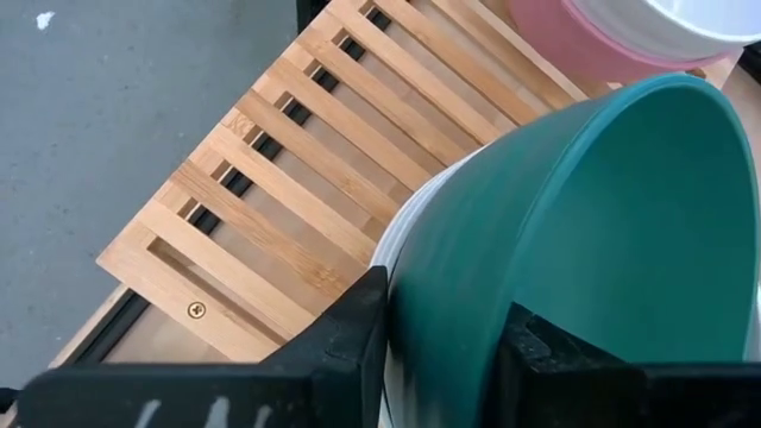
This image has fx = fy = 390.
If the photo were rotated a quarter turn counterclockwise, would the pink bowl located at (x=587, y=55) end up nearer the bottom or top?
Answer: top
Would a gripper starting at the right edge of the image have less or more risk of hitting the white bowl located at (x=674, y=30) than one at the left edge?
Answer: more
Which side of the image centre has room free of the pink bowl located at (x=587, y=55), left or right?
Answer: left
